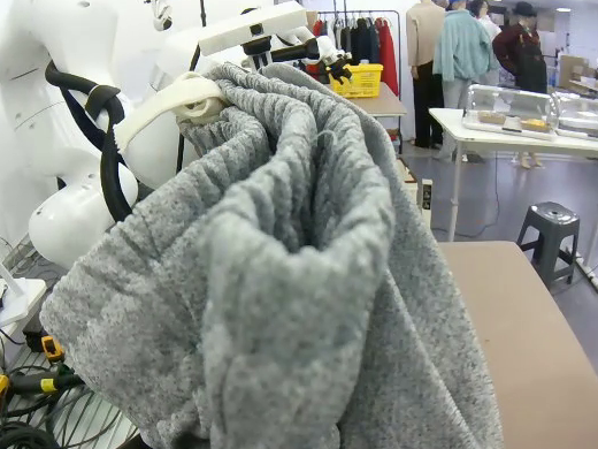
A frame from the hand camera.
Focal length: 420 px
Question: What's the distance to the surface at x=593, y=180 from the camera position? (Unit: m) Digits only.
Answer: 3.44

Question: Checking: how far is the surface at x=480, y=47 from my camera right now? (Unit: m) Digits only.
Answer: 3.32

Question: I'm checking: the surface at x=17, y=267 further than 2 meters from the camera? Answer yes or no.
Answer: yes

Question: How much is the distance from the surface at x=593, y=180 to the surface at x=516, y=226? (Unit: m) Digits only.
Answer: 1.65

Question: Along the viewing direction, how far away is the surface at x=467, y=240? (Unit: m) Digits only.
Answer: 2.59

Question: In terms of distance to the camera, which is greater: the surface at x=516, y=226 or the surface at x=407, y=17?
Answer: surface at x=407, y=17

Question: Say the depth of the surface at x=588, y=152. (Unit: m) Digits only.
Answer: 1.56

